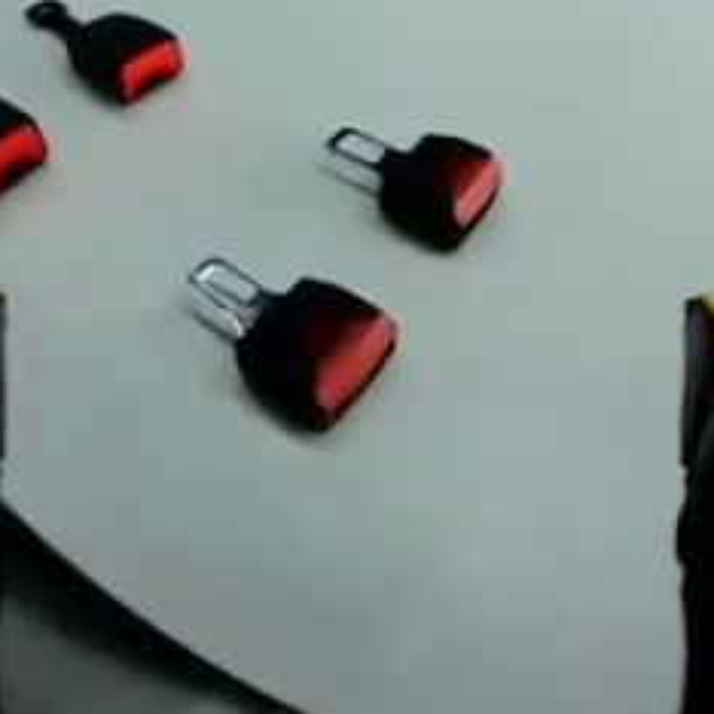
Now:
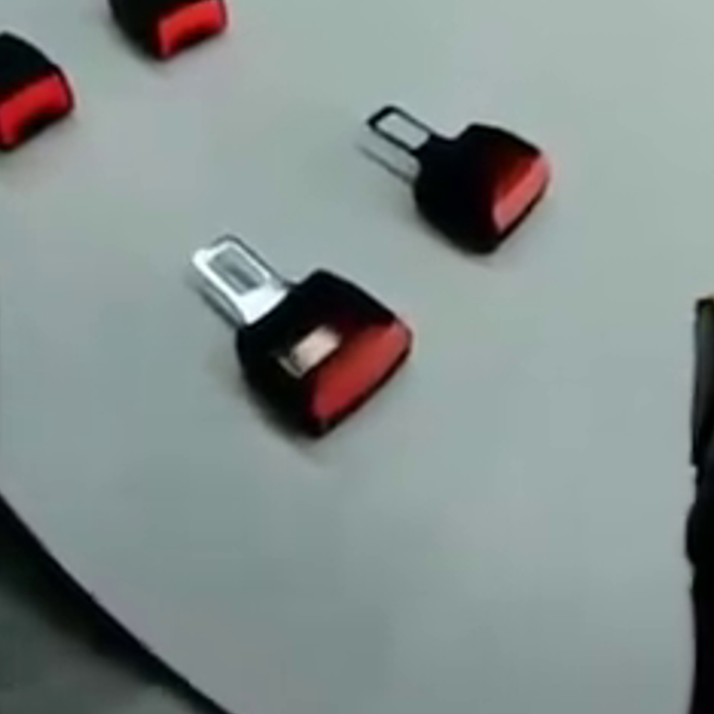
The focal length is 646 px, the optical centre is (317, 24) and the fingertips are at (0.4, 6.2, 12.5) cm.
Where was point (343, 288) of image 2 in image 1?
[328, 291]
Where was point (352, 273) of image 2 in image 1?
[335, 277]
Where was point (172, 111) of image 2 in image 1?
[140, 150]
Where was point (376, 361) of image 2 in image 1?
[367, 355]
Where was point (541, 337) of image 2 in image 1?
[515, 322]
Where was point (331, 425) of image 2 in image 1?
[329, 420]
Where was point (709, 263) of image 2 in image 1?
[667, 245]
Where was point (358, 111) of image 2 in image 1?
[317, 134]
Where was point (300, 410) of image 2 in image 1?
[299, 408]
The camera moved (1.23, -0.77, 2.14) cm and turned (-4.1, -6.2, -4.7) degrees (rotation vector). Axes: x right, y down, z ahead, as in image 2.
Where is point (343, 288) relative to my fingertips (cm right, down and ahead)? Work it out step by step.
Same point in image 1: (328, 291)
Lens distortion: large, but it mostly cancels out here
With the camera's turn undone = (328, 291) rotated by (4.1, 6.2, 4.7) degrees = (377, 243)
Disparity in y = 243 − 288 = -45 px
Pixels from centre = 243 − 24 = 219 px
Depth = (focal length × move down − pixels from centre × move ahead) / disparity = (646 × (-0.77) − 219 × 2.14) / (-45) = (-497.42 − 468.66) / (-45) = -966.08 / (-45) = 21.5 cm
Right of the camera ≈ 0.9 cm
Down from the camera ≈ 9.3 cm
From the fingertips = (right, down, depth) − fingertips = (0.9, 9.3, 21.5) − (0.4, 6.2, 12.5) = (0.5, 3.1, 9.0) cm
Between the fingers? no
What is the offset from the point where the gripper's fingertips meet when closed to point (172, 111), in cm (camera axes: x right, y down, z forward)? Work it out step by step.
Same point in image 1: (140, 150)
Lens distortion: too large to triangulate
Estimated depth ≈ 32.9 cm
Right of the camera ≈ -7.6 cm
Down from the camera ≈ 4.5 cm
From the fingertips = (right, down, depth) − fingertips = (-7.6, 4.5, 32.9) − (0.4, 6.2, 12.5) = (-8.0, -1.7, 20.4) cm
Between the fingers? no
